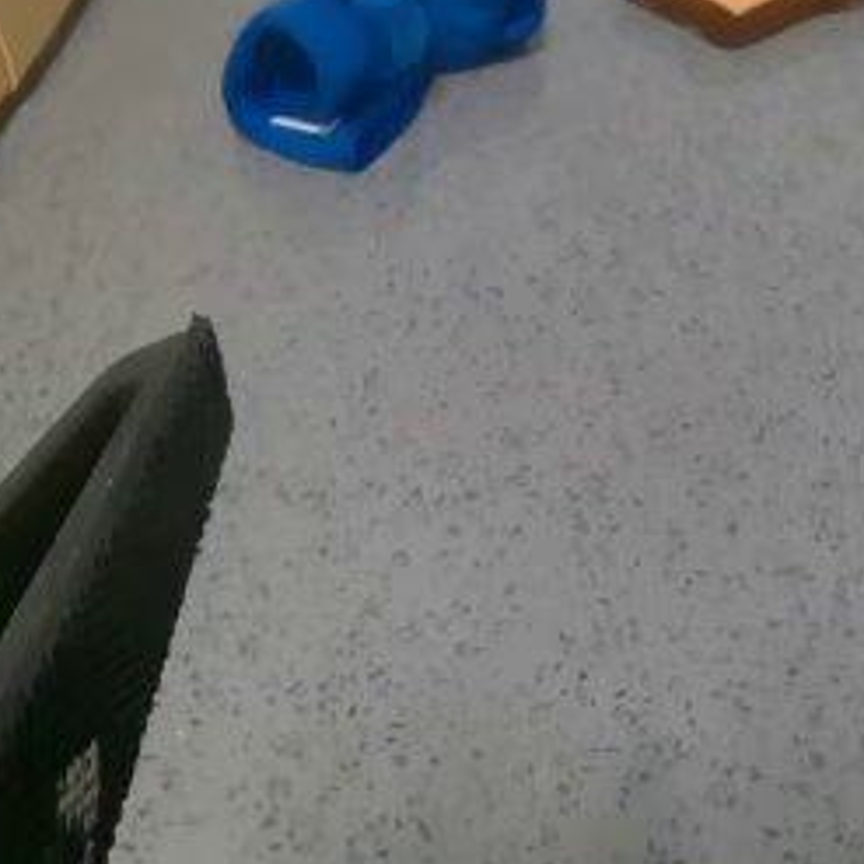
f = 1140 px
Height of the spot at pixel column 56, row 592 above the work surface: 18.2 centimetres
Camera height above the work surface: 25.0 centimetres
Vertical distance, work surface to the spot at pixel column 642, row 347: 0.0 centimetres
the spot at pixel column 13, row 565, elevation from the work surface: 17.9 centimetres
